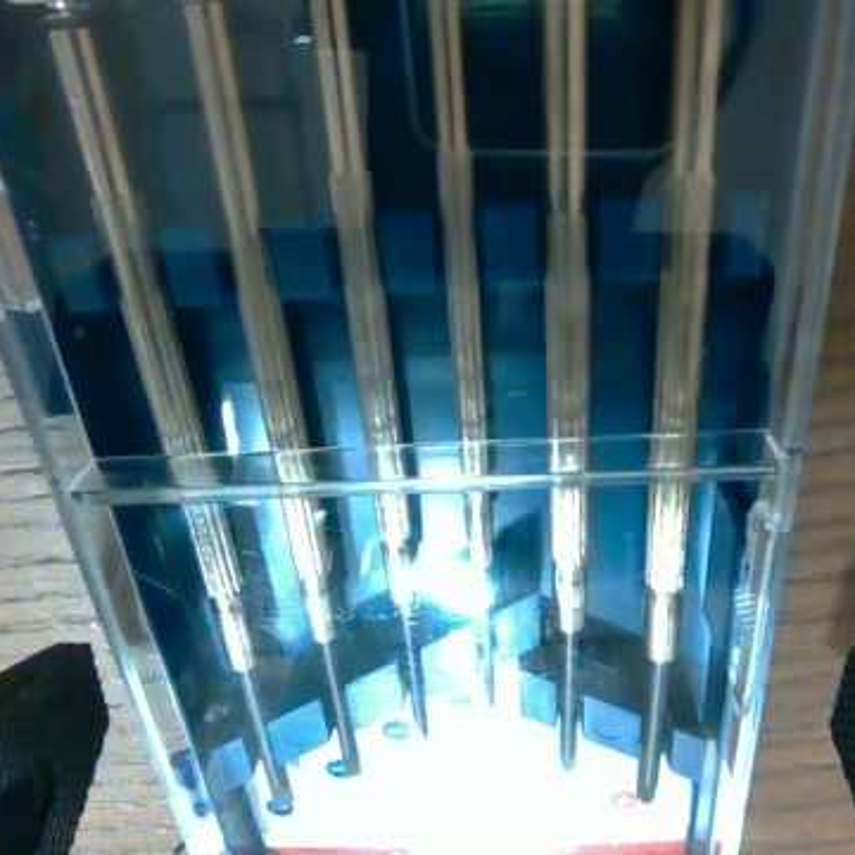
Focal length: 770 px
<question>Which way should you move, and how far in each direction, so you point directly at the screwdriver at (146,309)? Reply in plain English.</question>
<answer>Needs 3.0 centimeters to the left and 5.0 centimeters up to point at the screwdriver at (146,309).</answer>
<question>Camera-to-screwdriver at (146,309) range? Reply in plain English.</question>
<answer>The depth is 7.4 centimeters.</answer>
